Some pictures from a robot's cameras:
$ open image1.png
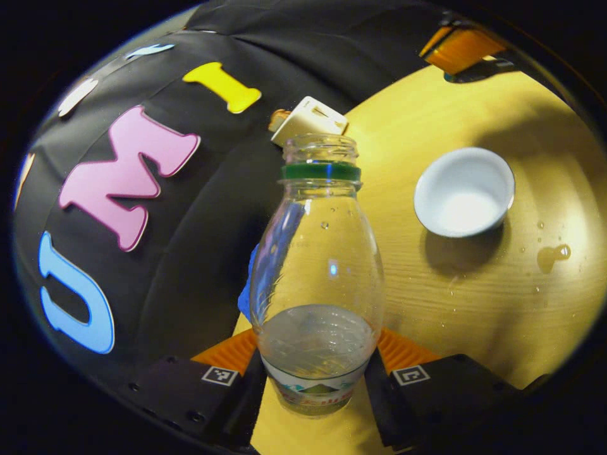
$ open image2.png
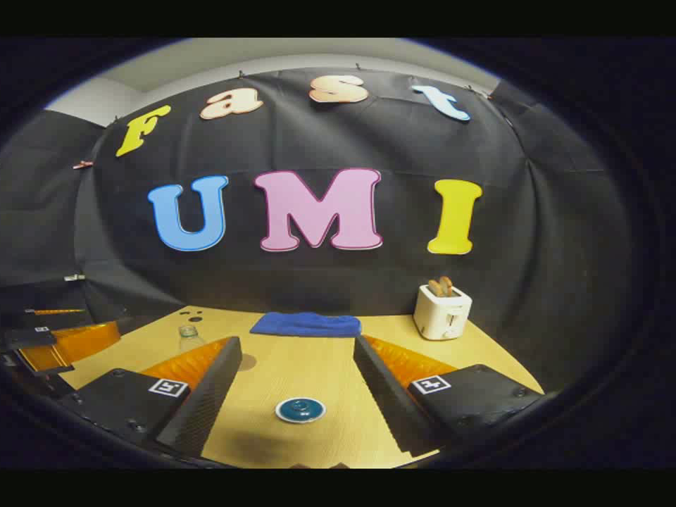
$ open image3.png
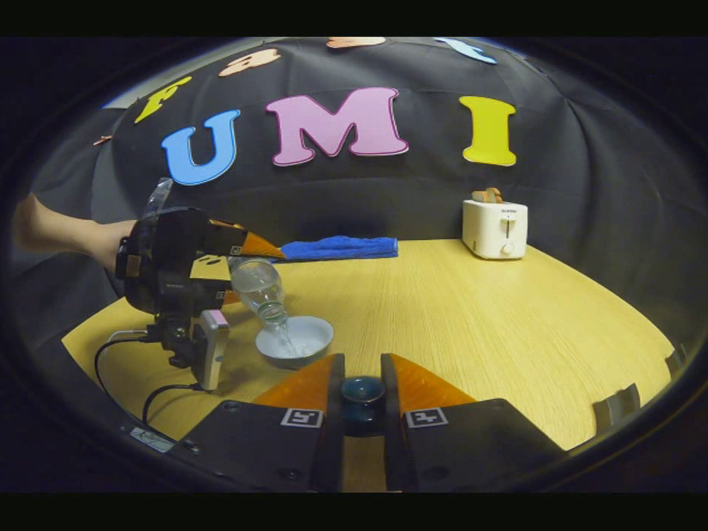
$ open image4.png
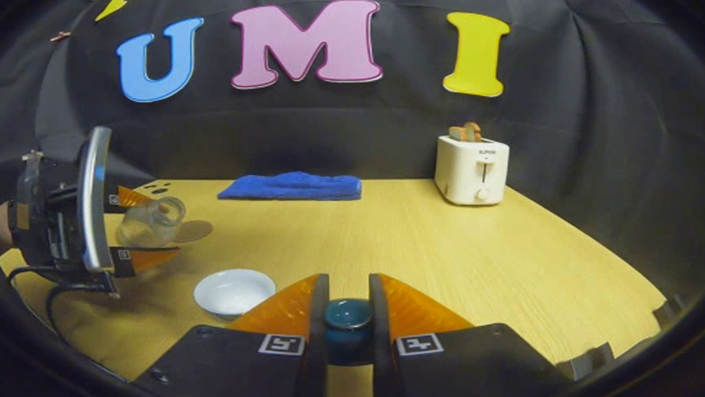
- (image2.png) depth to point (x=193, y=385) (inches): 2.7
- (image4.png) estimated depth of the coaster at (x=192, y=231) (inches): 18.1
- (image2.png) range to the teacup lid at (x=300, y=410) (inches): 13.3
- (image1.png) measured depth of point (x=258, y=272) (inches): 3.0
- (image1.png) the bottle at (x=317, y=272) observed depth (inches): 2.7
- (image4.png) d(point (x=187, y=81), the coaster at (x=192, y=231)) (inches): 19.4
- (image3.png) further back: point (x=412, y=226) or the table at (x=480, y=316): point (x=412, y=226)
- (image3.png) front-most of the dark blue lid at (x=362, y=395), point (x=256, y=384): dark blue lid at (x=362, y=395)
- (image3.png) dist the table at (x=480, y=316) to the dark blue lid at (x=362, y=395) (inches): 11.2
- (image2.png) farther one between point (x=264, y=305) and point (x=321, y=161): point (x=264, y=305)
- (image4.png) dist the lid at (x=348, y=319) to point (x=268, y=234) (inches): 15.7
